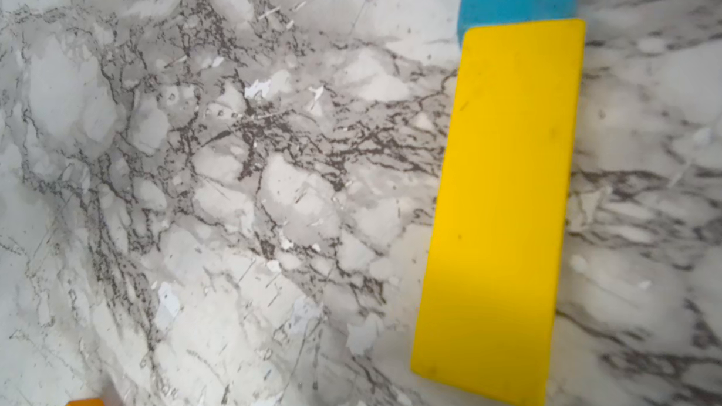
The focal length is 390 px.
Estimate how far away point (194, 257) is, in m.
0.155
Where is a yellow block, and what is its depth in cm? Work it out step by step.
Pixel: (487, 307)
Edge pixels: (476, 393), (518, 24)
Size in pixels = sqrt((518 - 476)**2 + (393 - 24)**2) = 371 px
Physical size ~ 8.8 cm
Depth = focal length * physical size / size in pixels = 390 * 8.8 / 371 = 9.3 cm
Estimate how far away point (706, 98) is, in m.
0.096
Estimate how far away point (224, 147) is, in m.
0.162
